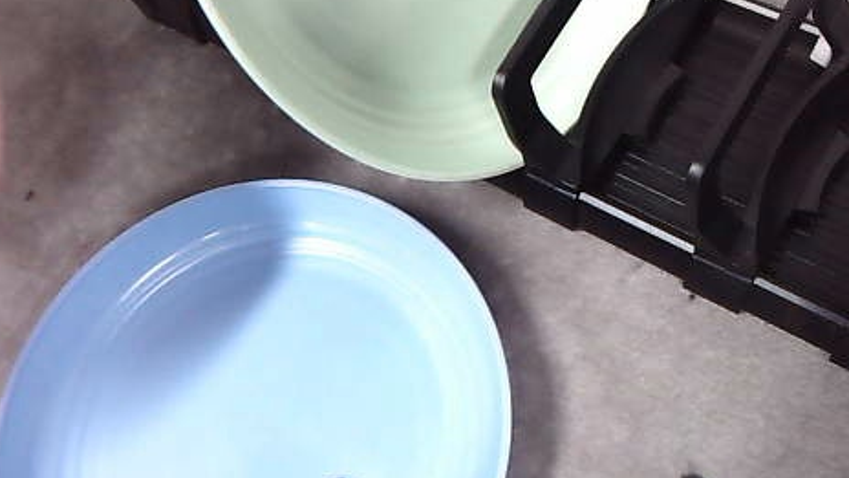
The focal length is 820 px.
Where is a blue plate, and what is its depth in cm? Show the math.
Pixel: (275, 337)
Edge pixels: (5, 393), (503, 477)
Size in the image = √((503 - 5)² + (477 - 393)²) = 505 px
True size ≈ 19.3 cm
Depth = focal length · true size / size in the image = 820 · 19.3 / 505 = 31.3 cm
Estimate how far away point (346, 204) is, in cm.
32.2
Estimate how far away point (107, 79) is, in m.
0.39
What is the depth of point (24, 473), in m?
0.31
